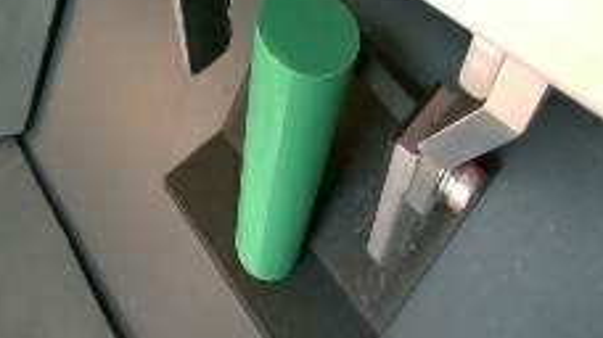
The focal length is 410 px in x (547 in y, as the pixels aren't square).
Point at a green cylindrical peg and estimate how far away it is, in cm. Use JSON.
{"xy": [308, 43], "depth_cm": 12.2}
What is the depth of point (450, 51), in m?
0.174
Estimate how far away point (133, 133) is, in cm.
28.6
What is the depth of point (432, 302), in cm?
18.5
